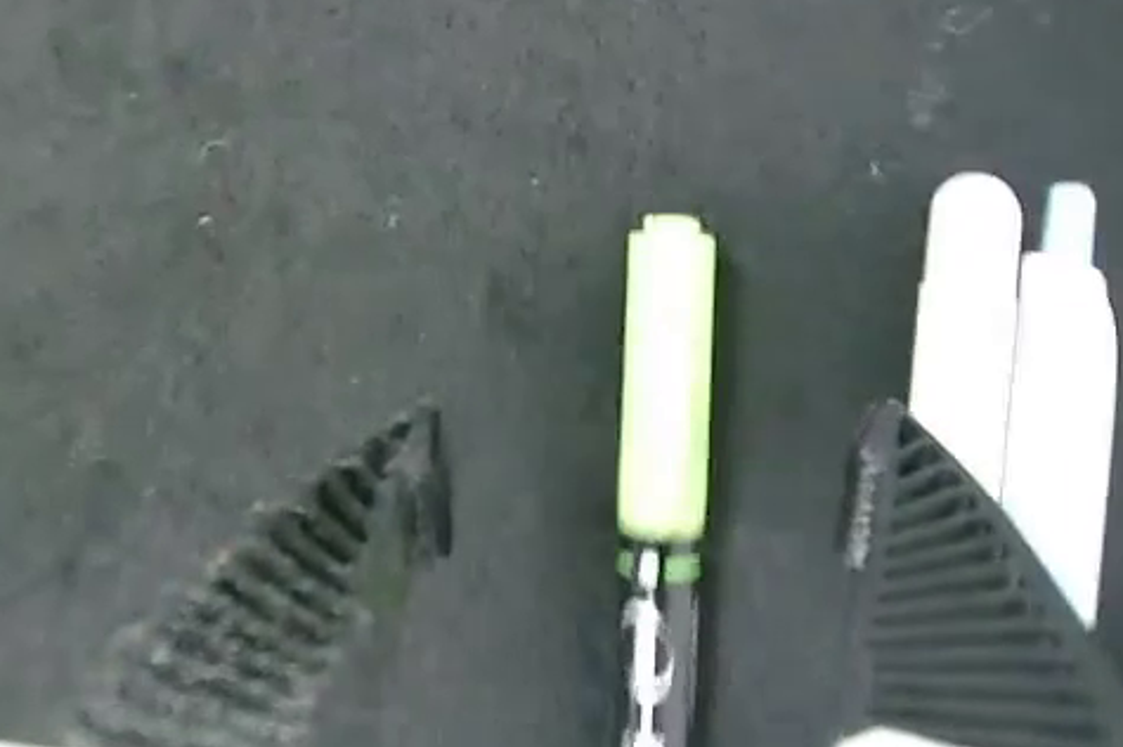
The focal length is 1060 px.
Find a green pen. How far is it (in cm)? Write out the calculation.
Location: (672, 254)
Endpoints: (622, 543), (698, 546)
Size in pixels = √((698 - 622)² + (546 - 543)²) = 76 px
True size ≈ 1.0 cm
Distance from the camera = focal length × true size / size in pixels = 1060 × 1.0 / 76 = 13.9 cm
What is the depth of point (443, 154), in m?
0.147
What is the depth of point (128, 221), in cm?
14.7
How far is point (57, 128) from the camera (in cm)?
14.7
